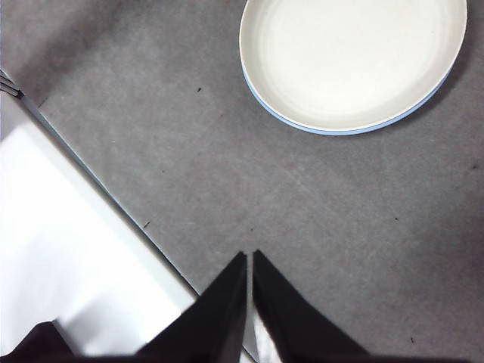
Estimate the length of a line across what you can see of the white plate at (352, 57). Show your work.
True span ≈ 18.5 cm
Edges: (242, 67), (451, 67)
Span in the image = 451 - 242 = 209 px
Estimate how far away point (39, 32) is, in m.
0.458
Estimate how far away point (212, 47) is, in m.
0.385
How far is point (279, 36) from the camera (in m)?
0.359
